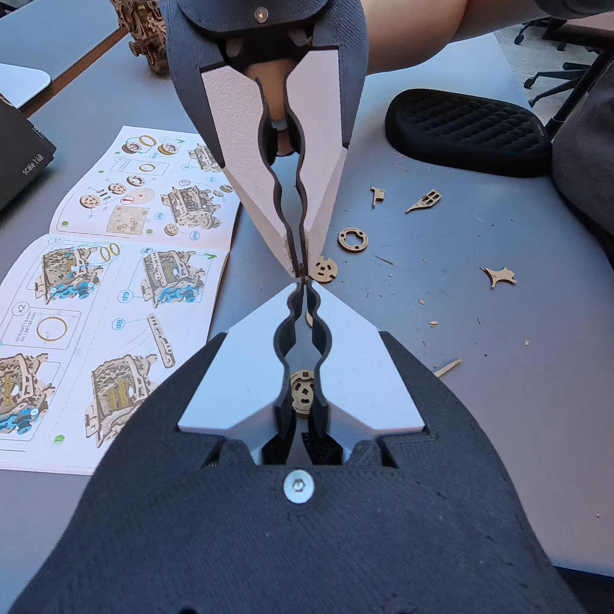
Are the camera and the assembled wooden model located at (143, 33) more than 20 cm apart? Return a boolean.
True

I'm wondering how far the assembled wooden model located at (143, 33) is from the thin stick located at (446, 368). No need to be exact.
~46 cm

Taking depth into account, what's the distance between the tiny dark wooden peg located at (301, 275) and the grey table located at (498, 415)? No need to be exact.
~15 cm

Estimate the distance between the camera and the tiny dark wooden peg located at (301, 275). No need to be exact.
~14 cm

Depth of the spot at pixel (124, 15) minus depth of the spot at pixel (58, 331)? No need to be exact.
~12 cm

For this image, determine the depth of the spot at pixel (592, 58). No need to be exact.
~228 cm

Please estimate how far the open instruction booklet located at (116, 265) lies from the spot at pixel (592, 58). No need to be exact.
~402 cm

Check whether the thin stick located at (446, 368) lies at a greater depth than the spot at pixel (29, 109). Return a boolean.
False

